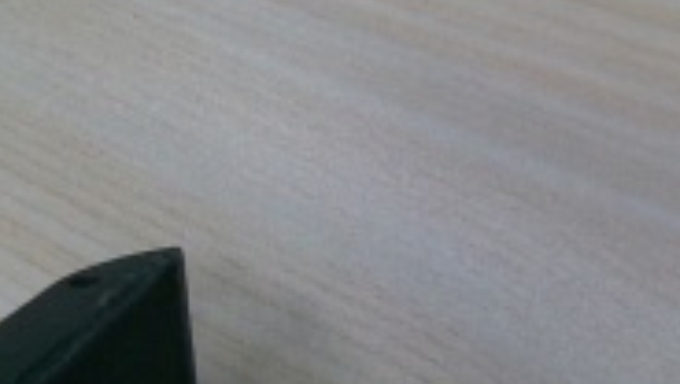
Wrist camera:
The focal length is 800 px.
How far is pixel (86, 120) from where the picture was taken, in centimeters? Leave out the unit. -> 12.6
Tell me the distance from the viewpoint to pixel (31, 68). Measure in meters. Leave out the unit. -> 0.132
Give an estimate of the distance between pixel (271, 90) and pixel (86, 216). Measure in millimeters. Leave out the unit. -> 31
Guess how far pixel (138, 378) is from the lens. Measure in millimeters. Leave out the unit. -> 77
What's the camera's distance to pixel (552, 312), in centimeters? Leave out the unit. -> 9.8
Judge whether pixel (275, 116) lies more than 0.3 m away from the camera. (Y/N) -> N.
